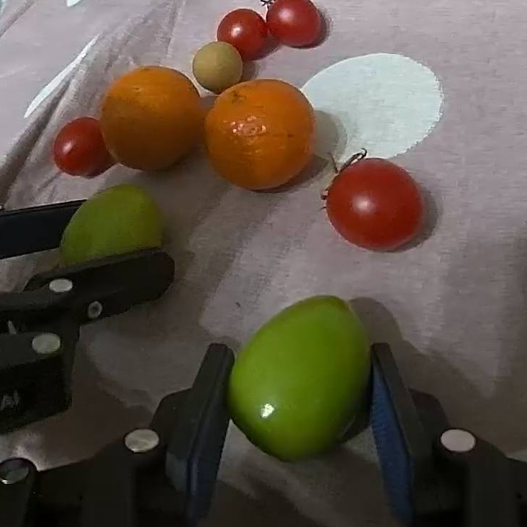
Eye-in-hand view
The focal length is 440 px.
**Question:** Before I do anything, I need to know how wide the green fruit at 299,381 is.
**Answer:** 3.1 centimeters

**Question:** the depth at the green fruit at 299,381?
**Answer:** 9.4 centimeters

